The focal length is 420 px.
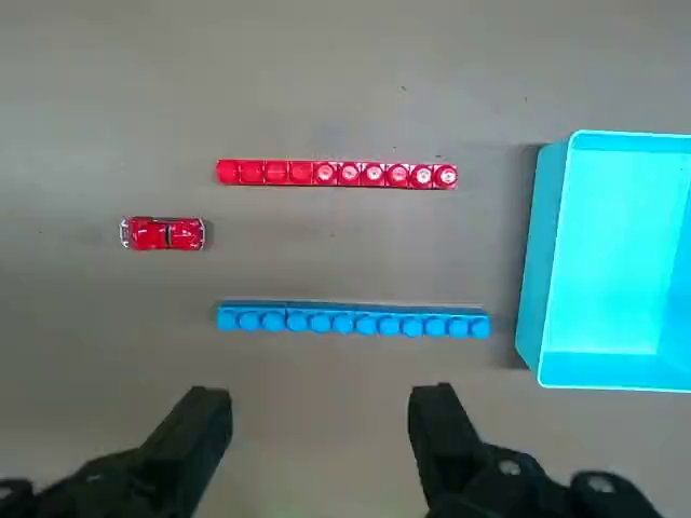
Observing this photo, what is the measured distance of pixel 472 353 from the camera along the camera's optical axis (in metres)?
0.635

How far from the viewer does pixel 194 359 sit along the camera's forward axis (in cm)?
62.8

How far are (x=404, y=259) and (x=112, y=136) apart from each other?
43.8 cm

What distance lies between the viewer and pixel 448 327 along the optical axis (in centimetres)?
57.8

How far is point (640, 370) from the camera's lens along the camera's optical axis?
0.588 meters

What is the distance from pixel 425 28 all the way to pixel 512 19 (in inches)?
4.54

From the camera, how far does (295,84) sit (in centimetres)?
55.9

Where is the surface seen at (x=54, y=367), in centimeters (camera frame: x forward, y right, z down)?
(62.6, -44.5, 15.8)

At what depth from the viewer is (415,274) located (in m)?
0.610

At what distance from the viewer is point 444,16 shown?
547 millimetres

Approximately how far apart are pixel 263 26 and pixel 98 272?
41.4cm

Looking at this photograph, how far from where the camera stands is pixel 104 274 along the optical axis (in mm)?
601

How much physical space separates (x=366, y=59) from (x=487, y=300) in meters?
0.380

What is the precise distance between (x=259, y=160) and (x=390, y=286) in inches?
10.13

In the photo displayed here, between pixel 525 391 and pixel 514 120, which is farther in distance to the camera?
pixel 525 391

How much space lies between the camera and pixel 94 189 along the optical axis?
1.900ft

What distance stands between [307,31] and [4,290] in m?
0.567

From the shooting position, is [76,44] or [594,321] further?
[594,321]

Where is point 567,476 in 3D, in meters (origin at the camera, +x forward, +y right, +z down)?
(0.677, 0.357, 0.349)

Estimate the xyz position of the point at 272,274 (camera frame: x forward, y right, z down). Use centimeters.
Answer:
(60.6, -11.0, 1.6)

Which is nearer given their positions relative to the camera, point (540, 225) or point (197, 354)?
point (540, 225)
